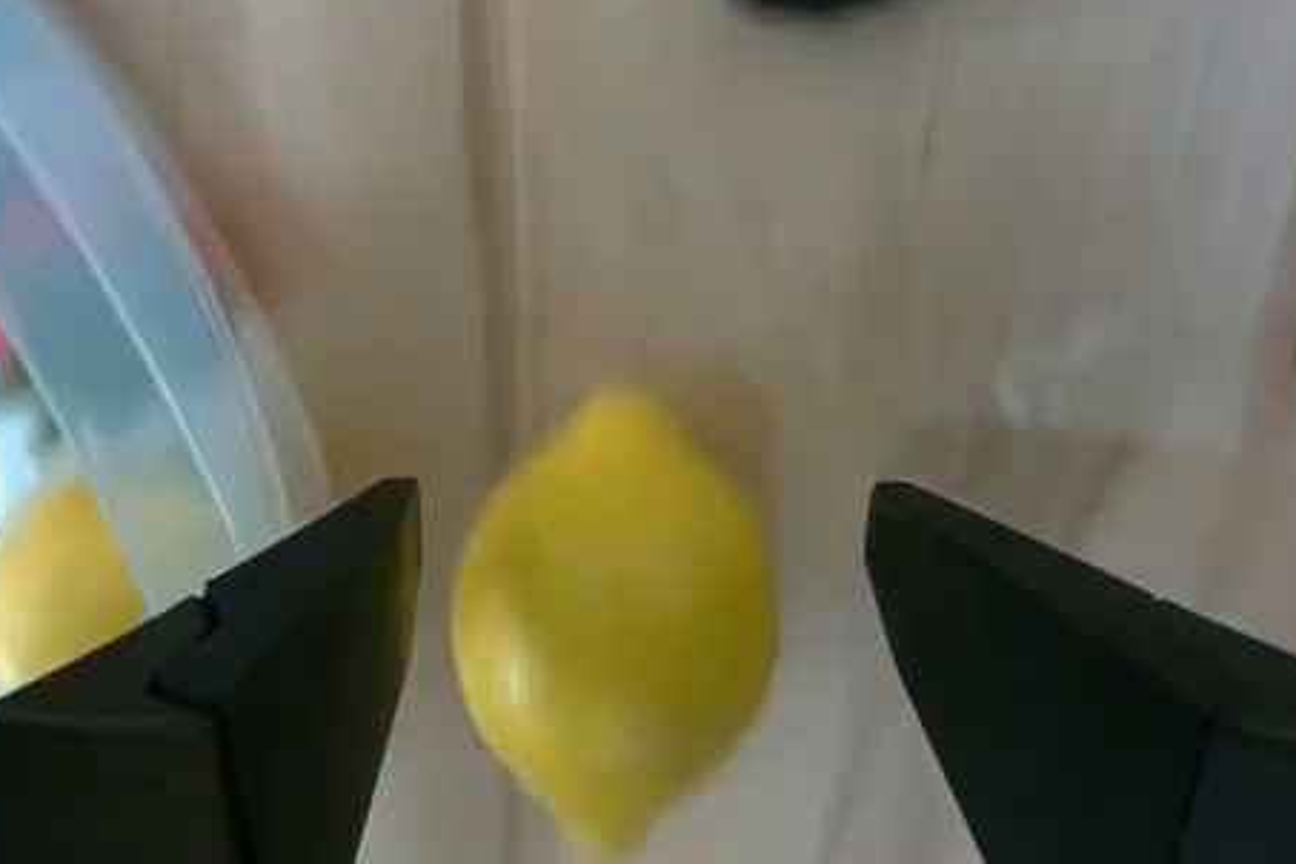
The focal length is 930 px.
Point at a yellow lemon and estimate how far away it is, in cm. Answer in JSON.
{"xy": [616, 593], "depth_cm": 12.1}
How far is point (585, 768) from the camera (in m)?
0.12
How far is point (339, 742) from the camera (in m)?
0.08
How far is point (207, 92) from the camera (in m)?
0.17
